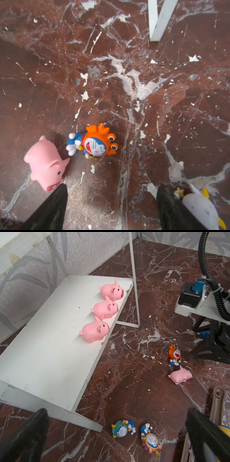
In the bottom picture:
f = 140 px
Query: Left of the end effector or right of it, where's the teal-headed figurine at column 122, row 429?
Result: Right, I think.
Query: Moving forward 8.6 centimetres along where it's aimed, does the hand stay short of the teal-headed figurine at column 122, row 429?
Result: yep
